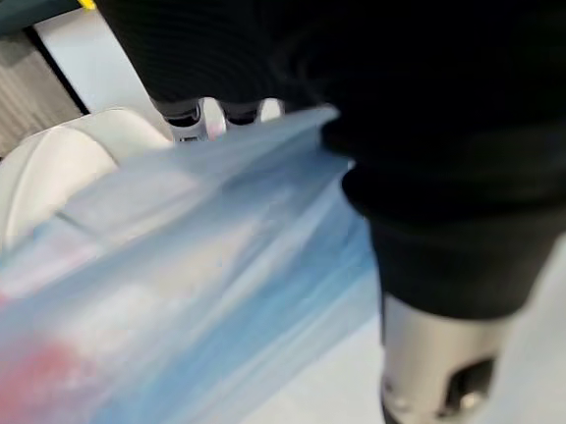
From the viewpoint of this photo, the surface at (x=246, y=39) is seven centimetres away.
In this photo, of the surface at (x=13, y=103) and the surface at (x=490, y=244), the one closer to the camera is the surface at (x=490, y=244).
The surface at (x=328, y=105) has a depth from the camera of seven centimetres.
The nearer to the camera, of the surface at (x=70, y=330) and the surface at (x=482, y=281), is the surface at (x=482, y=281).
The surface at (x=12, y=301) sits eighteen centimetres from the camera.
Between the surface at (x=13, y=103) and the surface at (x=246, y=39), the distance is one hundred seventeen centimetres.
